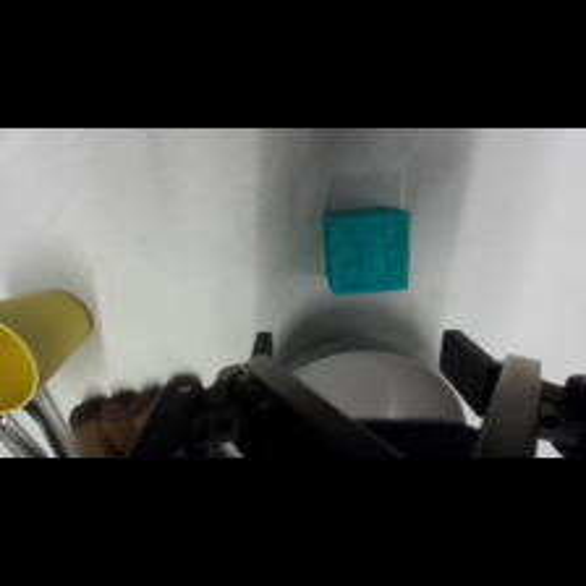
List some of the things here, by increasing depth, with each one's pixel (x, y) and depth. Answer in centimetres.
teal cube: [367, 249]; 21.7 cm
yellow cup: [43, 330]; 22.6 cm
metal utensil: [43, 406]; 30.4 cm

